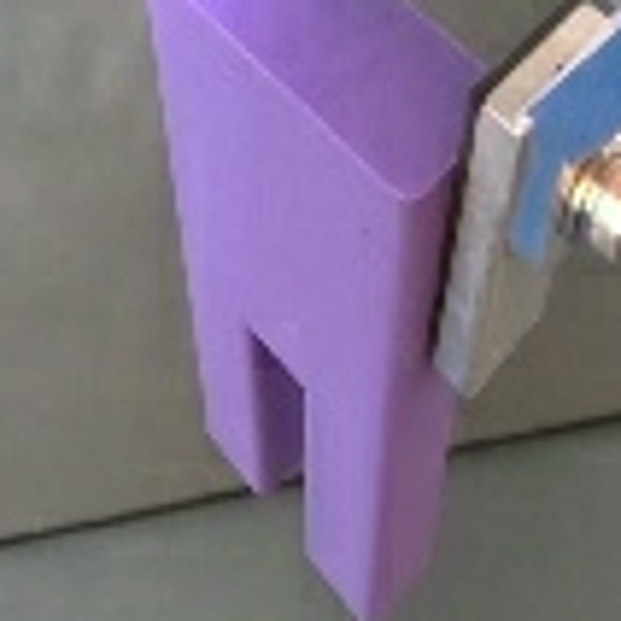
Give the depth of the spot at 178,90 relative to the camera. around 156 millimeters
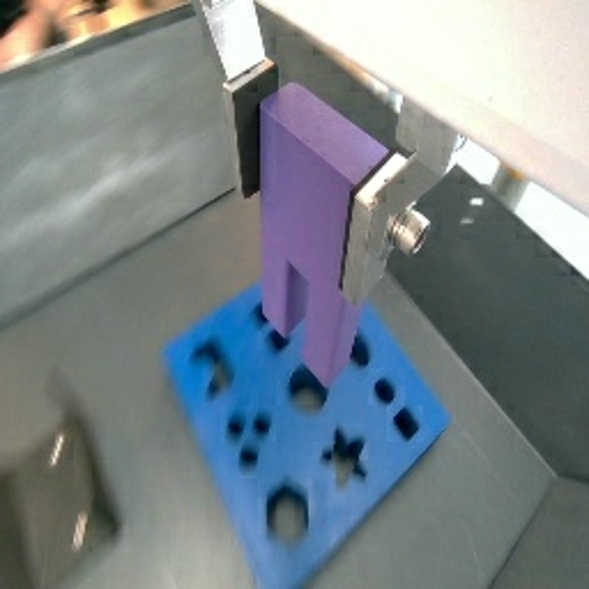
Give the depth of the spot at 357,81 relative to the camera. around 483 millimeters
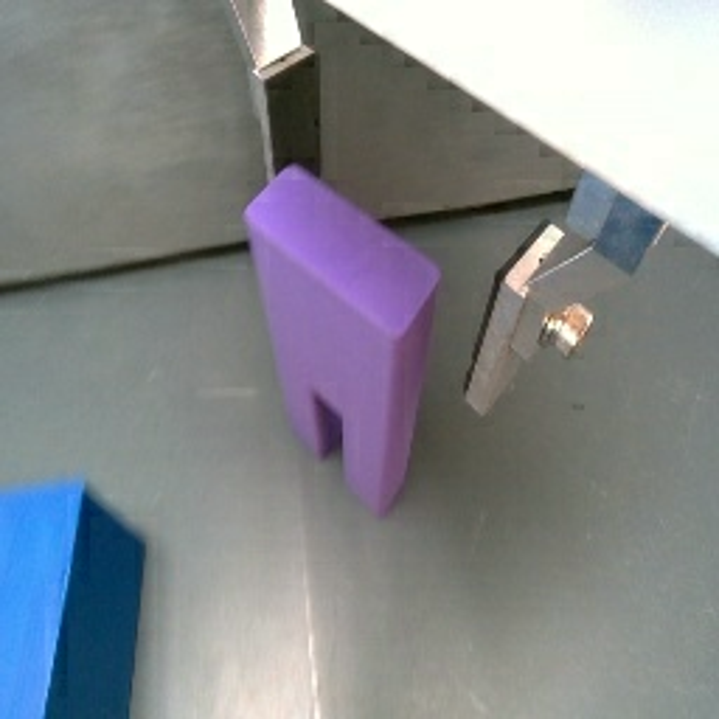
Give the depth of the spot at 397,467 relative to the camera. around 165 millimeters
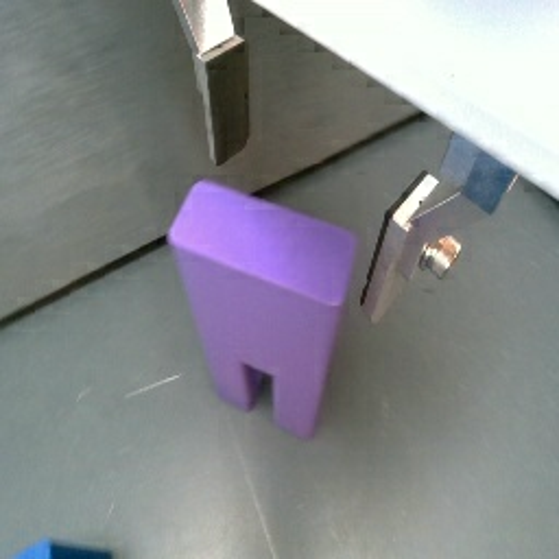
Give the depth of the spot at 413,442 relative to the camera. around 172 millimeters
